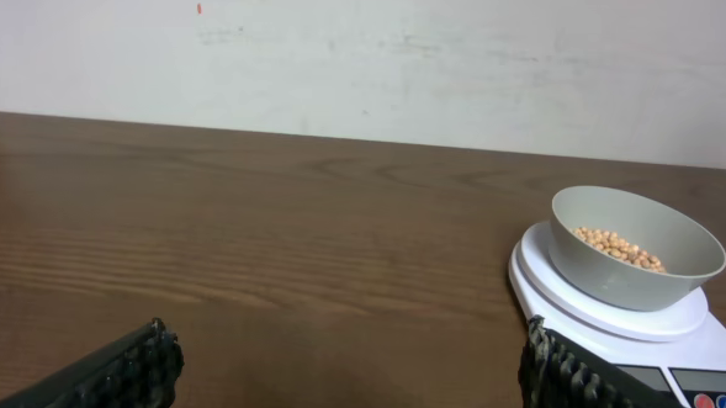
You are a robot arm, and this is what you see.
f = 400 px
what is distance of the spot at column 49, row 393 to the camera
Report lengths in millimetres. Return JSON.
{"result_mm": 60}
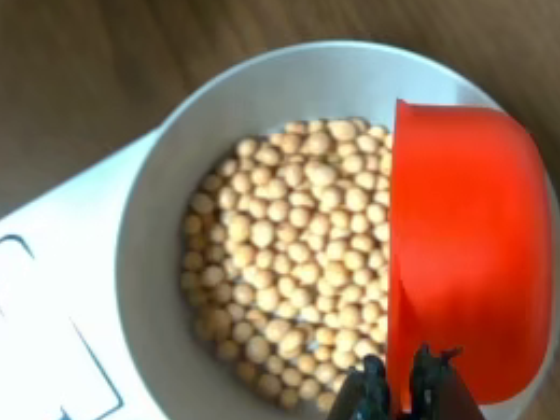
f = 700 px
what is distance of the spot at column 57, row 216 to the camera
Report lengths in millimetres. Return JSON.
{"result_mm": 246}
